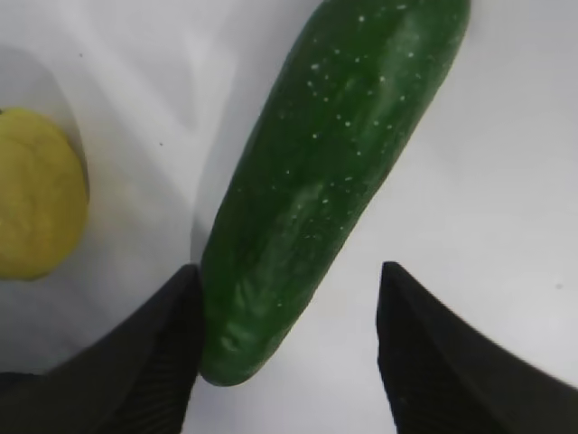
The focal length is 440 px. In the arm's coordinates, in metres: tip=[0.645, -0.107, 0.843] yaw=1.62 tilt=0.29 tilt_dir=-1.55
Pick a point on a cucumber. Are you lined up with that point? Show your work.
Cucumber: pixel (325, 172)
Where the gripper would land: (303, 257)
Offset right in the picture ≈ 0.006 m
Offset up in the picture ≈ 0.029 m
Picture right, in the arm's axes = (cos(yaw), sin(yaw)) = (cos(1.62), sin(1.62)) = (-0.049, 0.999)
Picture up, in the arm's axes = (-sin(yaw), cos(yaw)) = (-0.999, -0.049)
Move = offset right × picture right + offset up × picture up = 0.006 × (-0.049, 0.999) + 0.029 × (-0.999, -0.049) = (-0.029, 0.005) m
New position = tip + move = (0.645, -0.107) + (-0.029, 0.005) = (0.616, -0.102) m
Distance to move = √((-0.029)² + 0.005²) = 0.029 m
Lined up (within 0.02 m)? 0.029 ≥ 0.02, so no
